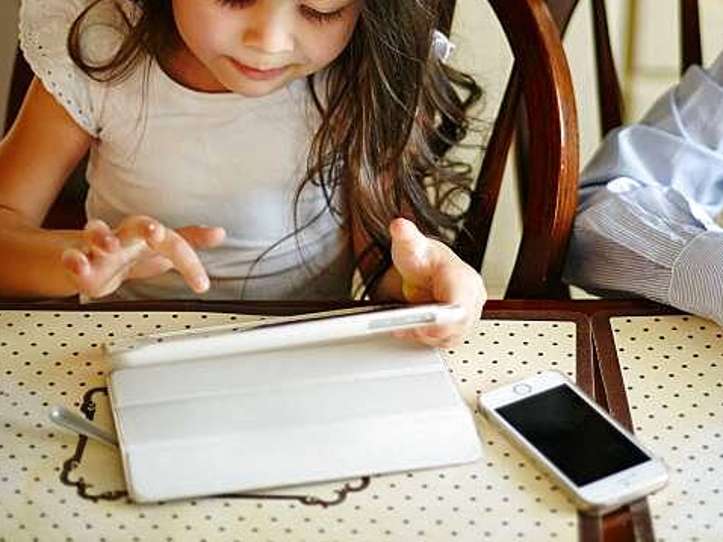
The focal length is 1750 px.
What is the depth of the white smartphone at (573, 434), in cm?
105.5
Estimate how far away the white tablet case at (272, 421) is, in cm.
105.8
